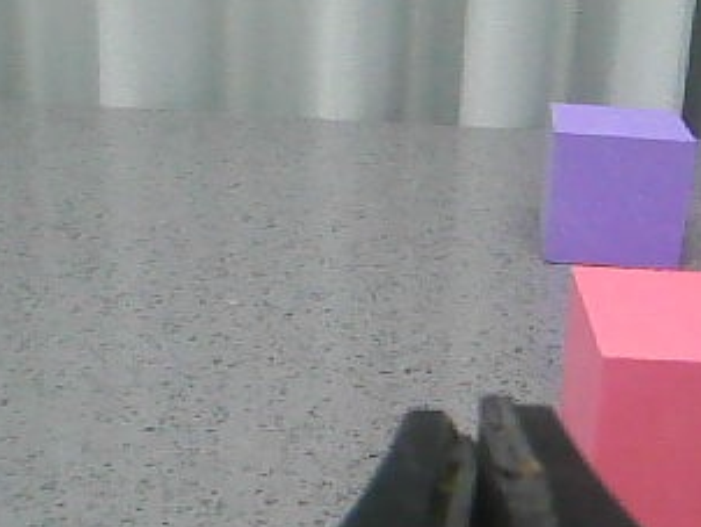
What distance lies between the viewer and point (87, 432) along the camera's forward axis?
34.8cm

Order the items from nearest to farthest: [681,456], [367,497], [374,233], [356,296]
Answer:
[367,497]
[681,456]
[356,296]
[374,233]

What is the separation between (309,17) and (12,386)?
41.7 cm

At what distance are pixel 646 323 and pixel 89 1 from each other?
549 mm

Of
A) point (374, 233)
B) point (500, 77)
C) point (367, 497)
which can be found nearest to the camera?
point (367, 497)

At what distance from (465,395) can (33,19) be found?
0.499m

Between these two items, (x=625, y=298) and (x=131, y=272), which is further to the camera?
(x=131, y=272)

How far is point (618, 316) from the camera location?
11.16 inches

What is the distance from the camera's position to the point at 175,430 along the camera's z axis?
0.349 m

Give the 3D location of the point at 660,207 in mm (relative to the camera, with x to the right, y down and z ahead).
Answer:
(134, -24, 482)

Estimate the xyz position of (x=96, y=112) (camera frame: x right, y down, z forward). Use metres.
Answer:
(-0.157, -0.094, 0.728)

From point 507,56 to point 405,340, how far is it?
1.168 ft

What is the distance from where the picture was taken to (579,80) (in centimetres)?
75.4

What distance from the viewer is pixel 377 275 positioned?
47.4cm

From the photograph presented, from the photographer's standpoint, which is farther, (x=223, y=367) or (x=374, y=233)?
(x=374, y=233)

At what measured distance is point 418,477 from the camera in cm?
10.4

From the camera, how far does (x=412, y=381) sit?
0.382 metres

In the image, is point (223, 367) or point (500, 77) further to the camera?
point (500, 77)

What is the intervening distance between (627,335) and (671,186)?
0.729ft

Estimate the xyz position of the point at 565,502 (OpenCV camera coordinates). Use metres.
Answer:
(0.018, 0.020, 0.095)

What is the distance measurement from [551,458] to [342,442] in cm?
24.2

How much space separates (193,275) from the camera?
0.469 m

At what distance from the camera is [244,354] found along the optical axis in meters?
0.399
